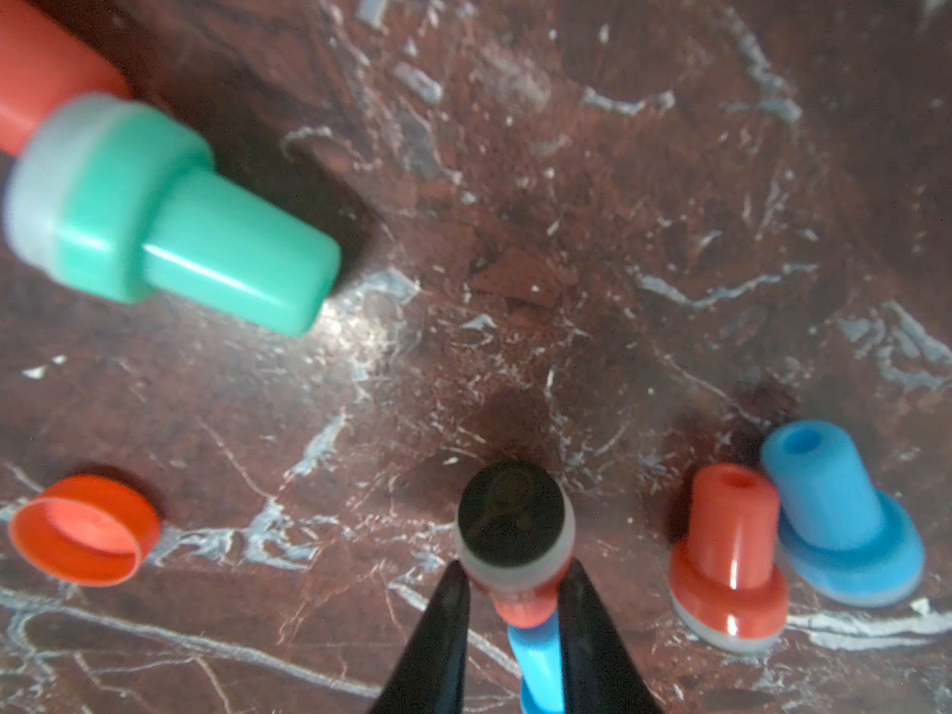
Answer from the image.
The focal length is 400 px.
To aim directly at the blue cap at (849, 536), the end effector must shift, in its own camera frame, up.
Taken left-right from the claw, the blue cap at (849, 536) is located 73 mm right.
